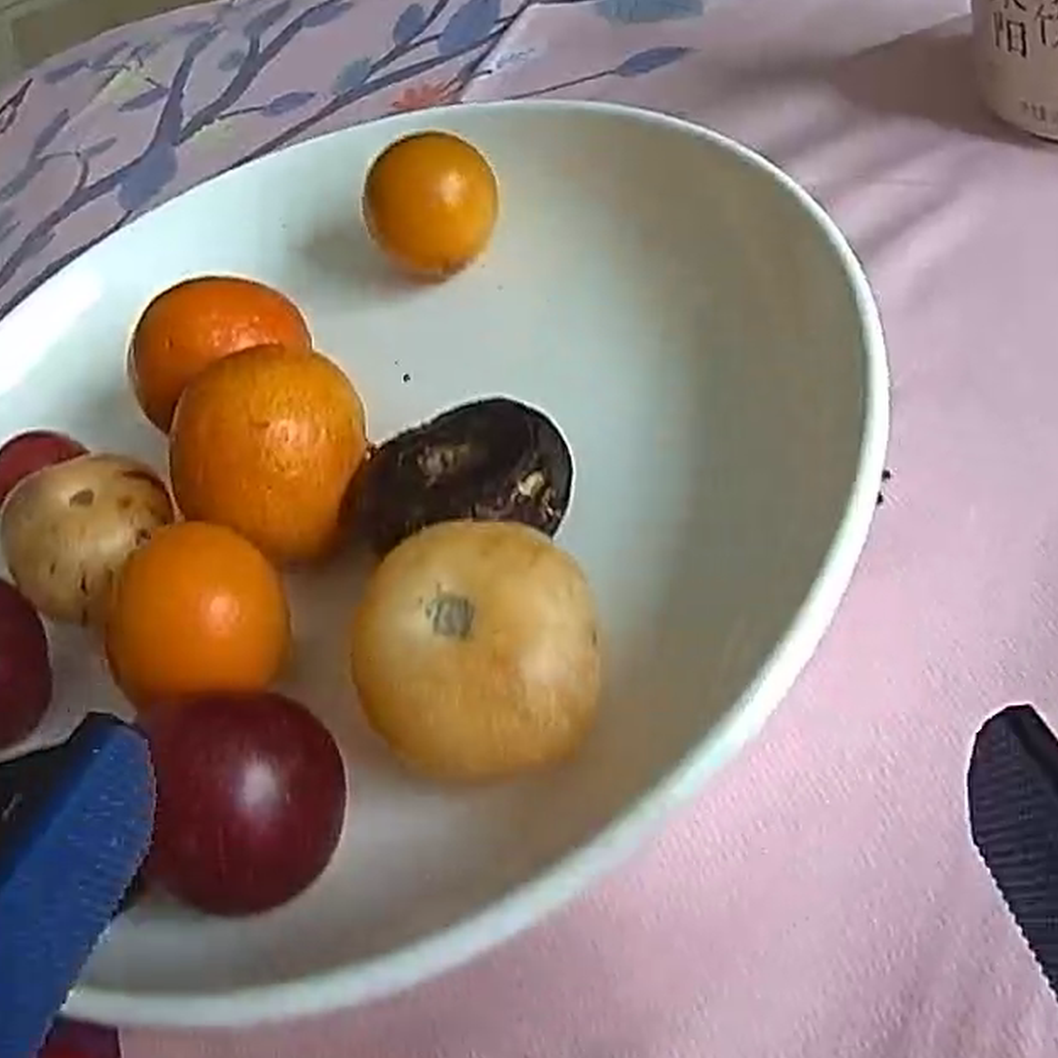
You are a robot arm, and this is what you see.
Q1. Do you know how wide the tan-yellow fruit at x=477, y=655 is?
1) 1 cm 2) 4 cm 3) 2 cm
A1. 2) 4 cm

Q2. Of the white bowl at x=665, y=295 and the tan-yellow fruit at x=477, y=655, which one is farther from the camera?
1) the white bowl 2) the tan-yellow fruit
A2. 1) the white bowl

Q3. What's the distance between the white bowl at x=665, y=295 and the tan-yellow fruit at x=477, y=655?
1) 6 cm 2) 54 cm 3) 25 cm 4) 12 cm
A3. 4) 12 cm

